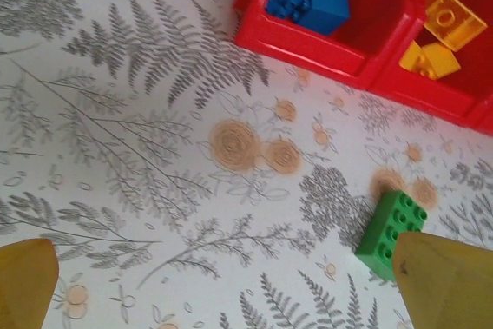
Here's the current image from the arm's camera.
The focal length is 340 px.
Looking at the image, the green lego at (397, 214) is positioned relative to the blue brick at (325, 13) in this vertical direction: down.
The gripper backs away from the blue brick at (325, 13) by moving to the left.
To align with the gripper, the green lego at (397, 214) must be shifted in the image frame to the left.
